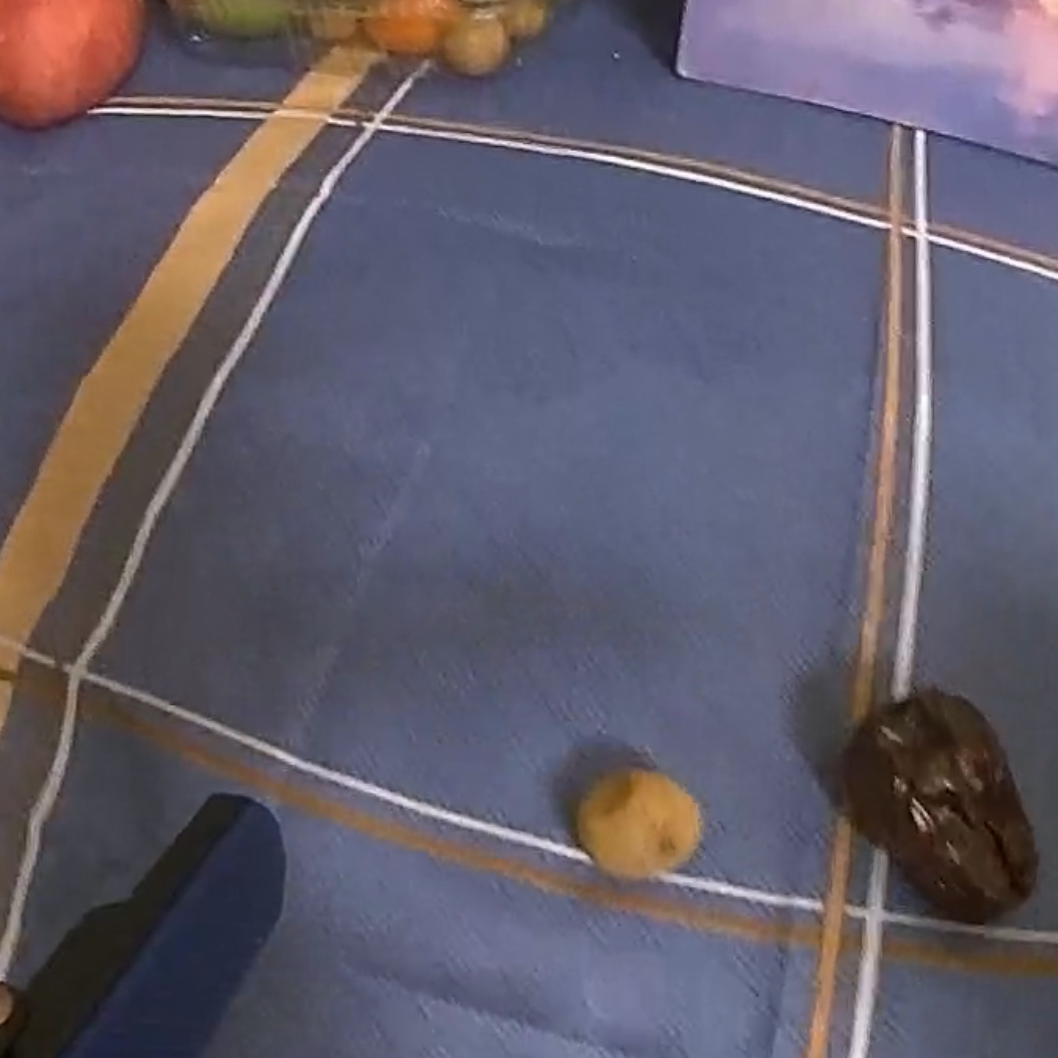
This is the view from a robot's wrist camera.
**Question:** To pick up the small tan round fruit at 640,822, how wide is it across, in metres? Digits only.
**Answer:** 0.028

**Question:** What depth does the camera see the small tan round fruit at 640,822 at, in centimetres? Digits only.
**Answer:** 19.7

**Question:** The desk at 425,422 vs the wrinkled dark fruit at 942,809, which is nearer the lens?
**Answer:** wrinkled dark fruit

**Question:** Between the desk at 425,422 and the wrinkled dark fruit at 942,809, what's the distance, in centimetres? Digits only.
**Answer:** 16.9

